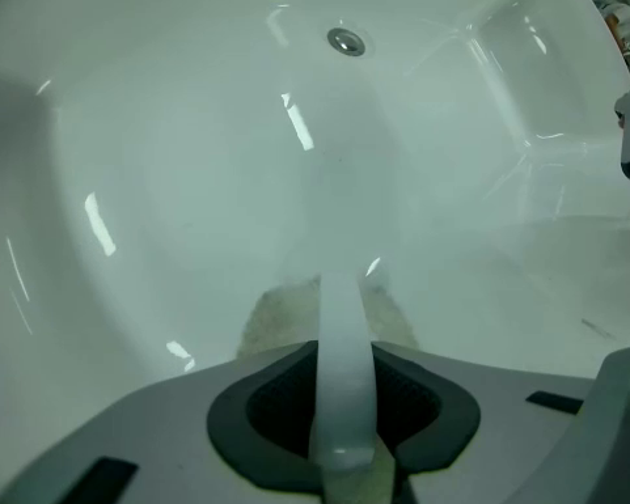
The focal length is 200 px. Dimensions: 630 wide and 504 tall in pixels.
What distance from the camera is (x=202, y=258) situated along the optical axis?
18.8cm

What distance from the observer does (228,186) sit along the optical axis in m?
0.192

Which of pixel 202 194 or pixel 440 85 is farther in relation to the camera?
pixel 440 85

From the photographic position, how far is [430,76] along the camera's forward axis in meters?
0.268

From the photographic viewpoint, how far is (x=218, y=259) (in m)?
0.193

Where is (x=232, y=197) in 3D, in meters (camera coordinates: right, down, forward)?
(-0.085, -0.056, 0.195)

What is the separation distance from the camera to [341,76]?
0.220 m

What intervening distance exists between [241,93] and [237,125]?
4.4 centimetres

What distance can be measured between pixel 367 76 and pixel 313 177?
0.195 meters

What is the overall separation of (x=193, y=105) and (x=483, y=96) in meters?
0.639

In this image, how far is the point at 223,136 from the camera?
18.7cm

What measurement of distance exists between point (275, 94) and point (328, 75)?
8.4 cm

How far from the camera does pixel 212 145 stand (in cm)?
18.4

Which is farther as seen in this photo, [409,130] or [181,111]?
[409,130]

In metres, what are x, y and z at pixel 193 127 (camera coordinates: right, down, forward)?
(-0.133, -0.131, 0.176)

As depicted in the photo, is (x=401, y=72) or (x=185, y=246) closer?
(x=185, y=246)

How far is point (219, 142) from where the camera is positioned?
18.6 centimetres
